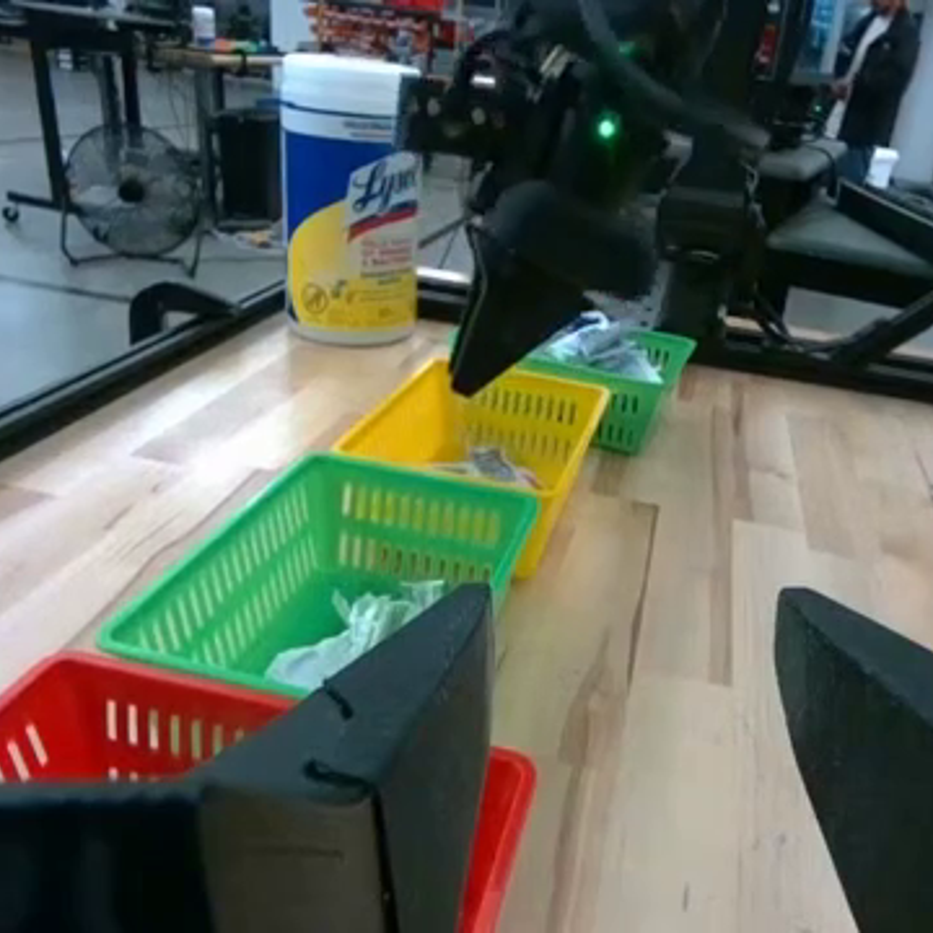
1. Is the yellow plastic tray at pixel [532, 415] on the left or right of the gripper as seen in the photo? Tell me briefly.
Easy: left.
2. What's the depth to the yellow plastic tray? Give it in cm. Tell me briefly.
It's about 53.1 centimetres away.
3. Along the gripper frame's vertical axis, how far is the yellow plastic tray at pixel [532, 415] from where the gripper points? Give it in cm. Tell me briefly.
Shift 9.0 centimetres down.
